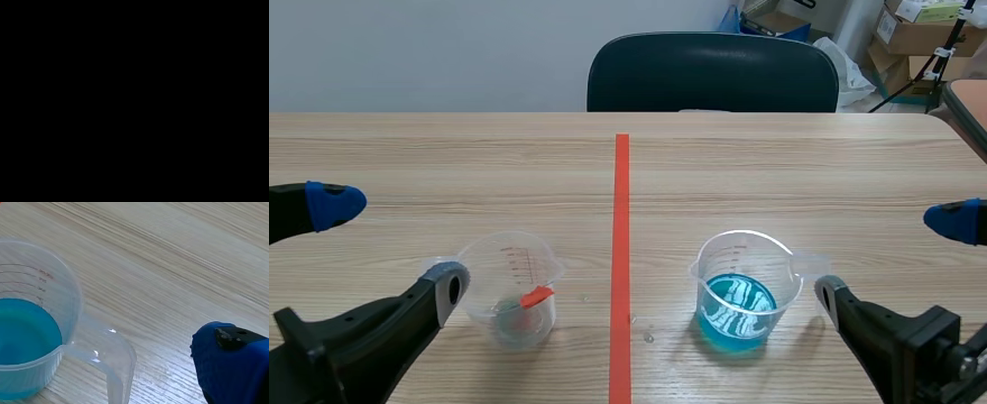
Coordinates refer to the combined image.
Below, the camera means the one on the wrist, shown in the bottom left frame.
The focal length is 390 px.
I want to know how far the spot at [23, 229] is from the camera. (Unit: millimeters)

374mm.

Is the spot at [30, 216] farther from the camera than the blue-liquid cup @ [9, 324], or is it the other way around?

Farther: the spot at [30, 216]

Distance of the spot at [71, 212] from the lens, in millimeters?

Estimated at 403mm.

In this picture, how far from the camera is the spot at [30, 393], in millimeters?

That's 280mm.

Camera-wise, the spot at [104, 262] or the spot at [60, 333], which is closer?

I'd say the spot at [60, 333].

